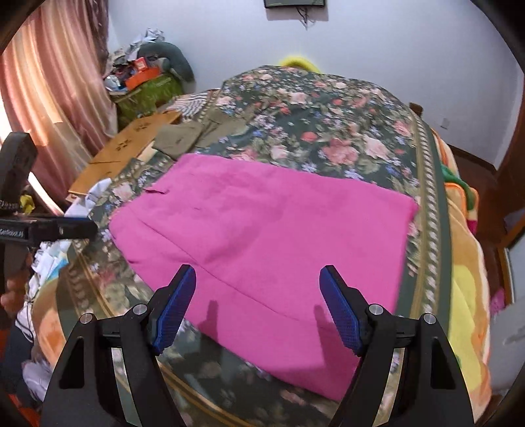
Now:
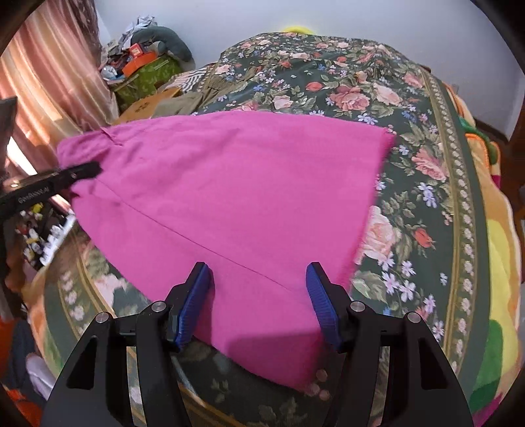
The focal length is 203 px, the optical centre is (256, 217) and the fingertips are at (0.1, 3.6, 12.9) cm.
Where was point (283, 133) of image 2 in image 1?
[278, 188]
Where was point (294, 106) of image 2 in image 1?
[289, 158]
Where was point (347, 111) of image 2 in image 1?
[337, 165]
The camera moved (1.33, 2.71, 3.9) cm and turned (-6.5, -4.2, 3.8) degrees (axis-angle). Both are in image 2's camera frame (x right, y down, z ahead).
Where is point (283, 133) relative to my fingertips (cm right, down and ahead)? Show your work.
Same point in image 1: (278, 188)
Lens distortion: too large to triangulate
Estimated depth ≈ 19.8 cm
Right of the camera ≈ 2.8 cm
Down from the camera ≈ -8.8 cm
From the fingertips = (right, down, depth) − fingertips = (2.8, -8.8, 19.8) − (0.1, 3.6, 12.9) = (2.7, -12.4, 6.9) cm
Would the fingertips close on that exact spot? no
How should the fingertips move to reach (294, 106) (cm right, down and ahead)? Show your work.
Same point in image 1: (289, 158)
Lens distortion: too large to triangulate
Estimated depth ≈ 26.8 cm
Right of the camera ≈ 5.6 cm
Down from the camera ≈ -16.7 cm
From the fingertips = (right, down, depth) − fingertips = (5.6, -16.7, 26.8) − (0.1, 3.6, 12.9) = (5.5, -20.3, 13.9) cm
Would the fingertips close on that exact spot? no
